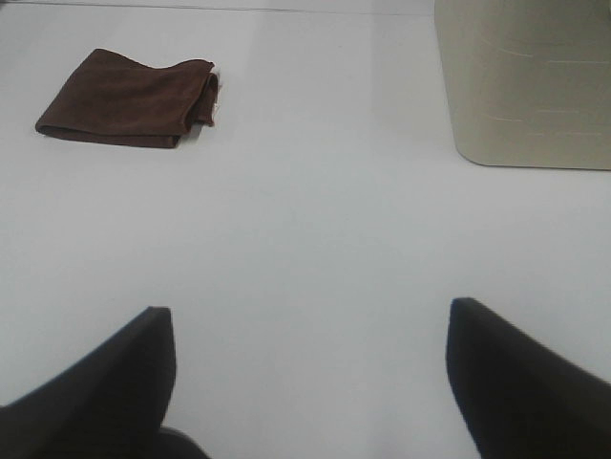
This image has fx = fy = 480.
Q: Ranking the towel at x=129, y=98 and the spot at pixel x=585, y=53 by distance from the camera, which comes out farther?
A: towel at x=129, y=98
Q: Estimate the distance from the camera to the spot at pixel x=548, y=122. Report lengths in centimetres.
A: 42.9
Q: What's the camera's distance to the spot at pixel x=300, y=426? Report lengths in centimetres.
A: 32.9
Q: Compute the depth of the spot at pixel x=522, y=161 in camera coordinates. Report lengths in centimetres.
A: 46.9
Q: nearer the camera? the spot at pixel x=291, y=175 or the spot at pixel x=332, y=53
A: spot at pixel x=291, y=175
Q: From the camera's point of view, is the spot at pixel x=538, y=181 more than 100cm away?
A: no
